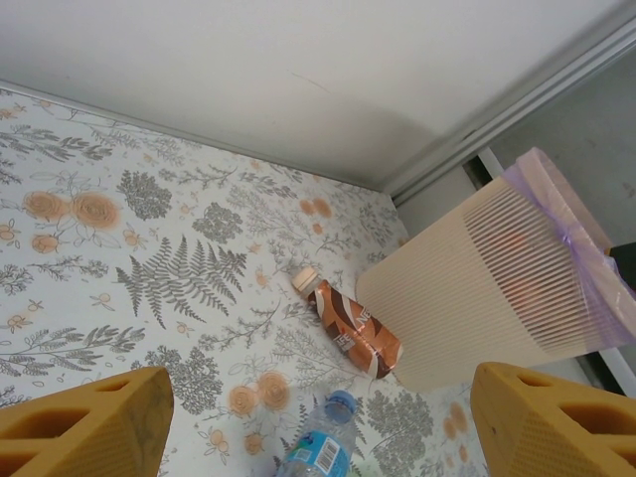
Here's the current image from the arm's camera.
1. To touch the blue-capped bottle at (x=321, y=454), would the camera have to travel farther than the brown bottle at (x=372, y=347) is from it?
no
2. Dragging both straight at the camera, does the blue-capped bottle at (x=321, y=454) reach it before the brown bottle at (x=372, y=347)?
yes
